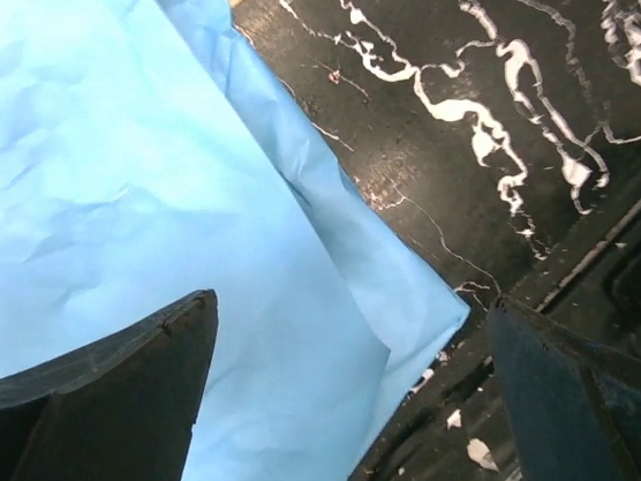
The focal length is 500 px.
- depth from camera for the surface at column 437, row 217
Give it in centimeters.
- 28.0 centimeters
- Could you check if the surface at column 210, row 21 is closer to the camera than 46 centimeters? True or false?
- true
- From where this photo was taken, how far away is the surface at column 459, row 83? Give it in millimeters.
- 267 millimeters
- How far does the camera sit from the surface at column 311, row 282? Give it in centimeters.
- 21.6 centimeters
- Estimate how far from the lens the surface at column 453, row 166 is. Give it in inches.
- 10.9 inches
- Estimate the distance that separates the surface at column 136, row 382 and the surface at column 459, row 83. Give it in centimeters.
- 23.2 centimeters
